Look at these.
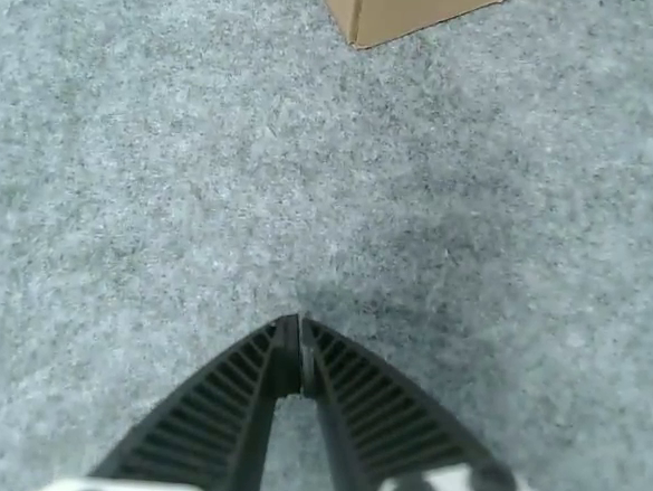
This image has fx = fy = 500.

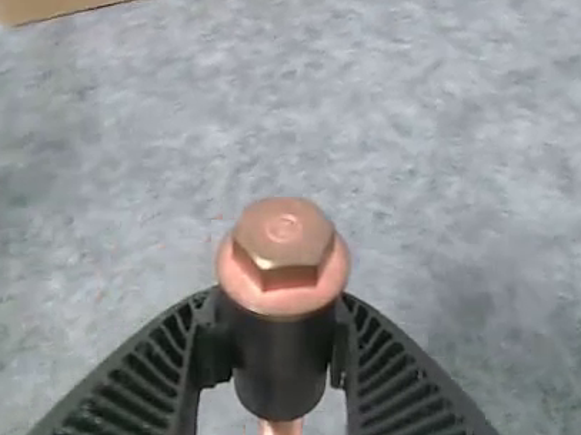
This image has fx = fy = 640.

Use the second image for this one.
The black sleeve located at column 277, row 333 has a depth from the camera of eleven centimetres.
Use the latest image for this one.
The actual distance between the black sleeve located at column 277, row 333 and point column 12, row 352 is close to sixteen centimetres.
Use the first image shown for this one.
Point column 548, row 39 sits twenty centimetres from the camera.
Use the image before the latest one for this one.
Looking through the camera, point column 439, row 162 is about eighteen centimetres away.
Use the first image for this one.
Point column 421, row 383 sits sixteen centimetres from the camera.
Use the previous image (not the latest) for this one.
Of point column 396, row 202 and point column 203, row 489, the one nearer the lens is point column 203, row 489.
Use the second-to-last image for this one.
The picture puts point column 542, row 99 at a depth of nineteen centimetres.
